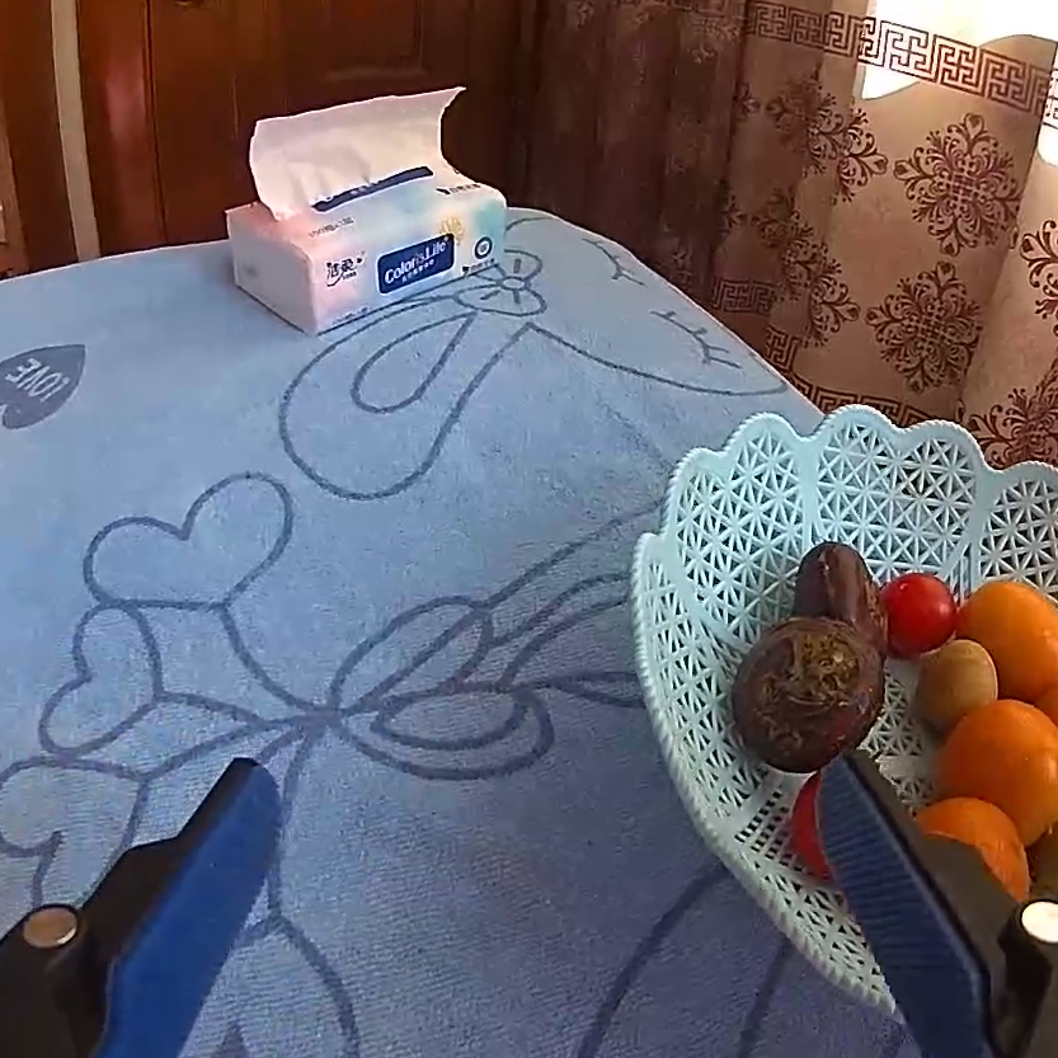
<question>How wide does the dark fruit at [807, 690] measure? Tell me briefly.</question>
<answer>Just about 0.041m.</answer>
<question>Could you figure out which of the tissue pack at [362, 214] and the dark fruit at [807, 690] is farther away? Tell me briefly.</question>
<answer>That would be the tissue pack.</answer>
